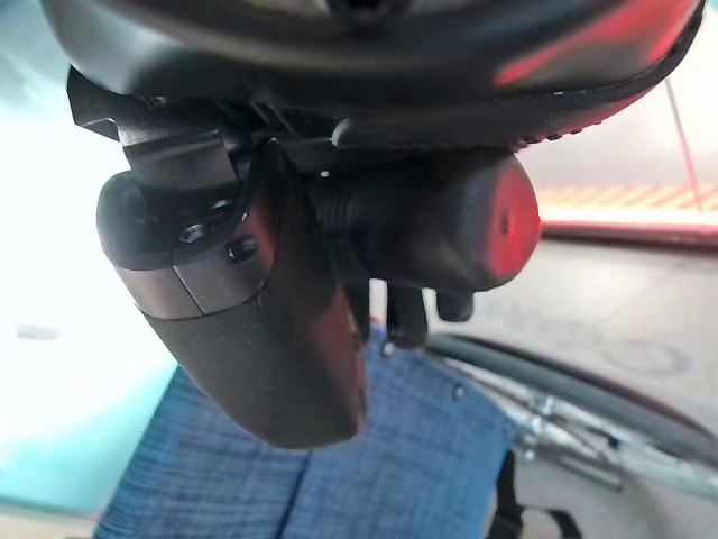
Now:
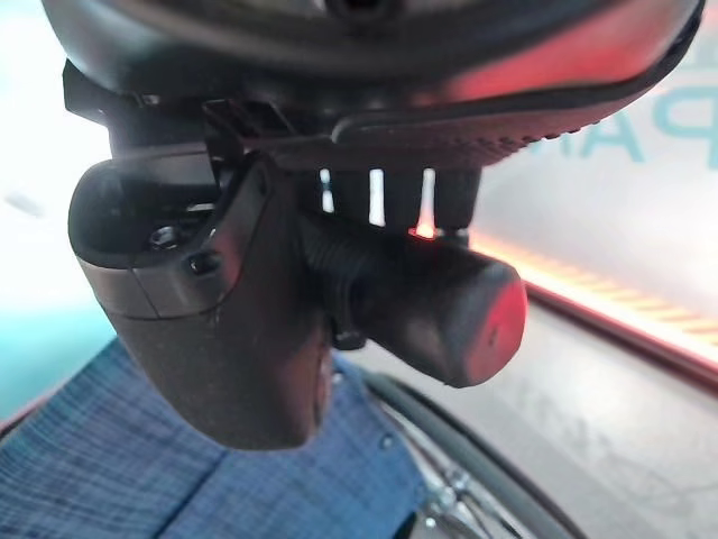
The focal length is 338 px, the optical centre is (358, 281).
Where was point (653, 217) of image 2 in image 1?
hidden
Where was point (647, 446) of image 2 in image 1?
[551, 301]
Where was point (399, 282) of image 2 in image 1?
moved
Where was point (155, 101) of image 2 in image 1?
on the gripper
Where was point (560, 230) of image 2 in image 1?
hidden
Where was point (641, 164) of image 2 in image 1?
hidden
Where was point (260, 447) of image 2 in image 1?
on the gripper
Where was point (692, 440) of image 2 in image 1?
[579, 283]
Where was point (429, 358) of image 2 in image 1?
on the gripper
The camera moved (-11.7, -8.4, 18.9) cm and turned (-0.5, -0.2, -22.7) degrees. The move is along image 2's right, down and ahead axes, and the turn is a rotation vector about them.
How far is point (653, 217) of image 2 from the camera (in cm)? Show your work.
Match in image 1: hidden, so can't triangulate
Depth: about 56.9 cm
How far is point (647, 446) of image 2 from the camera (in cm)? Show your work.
Match in image 1: (551, 301)
Lens distortion: small
Corrected for the turn = (551, 301) rotated by (0.5, 0.2, 22.7) degrees = (530, 371)
Shift in x = 530 - 647 = -117 px
Pixels from centre = 530 - 358 = 172 px
Depth = (focal length * move right - pixels from centre * move ahead) / shift = (338 * (-11.7) - 172 * 18.9) / (-117) = (-3954.6 - 3250.8) / (-117) = -7205.4 / (-117) = 61.6 cm
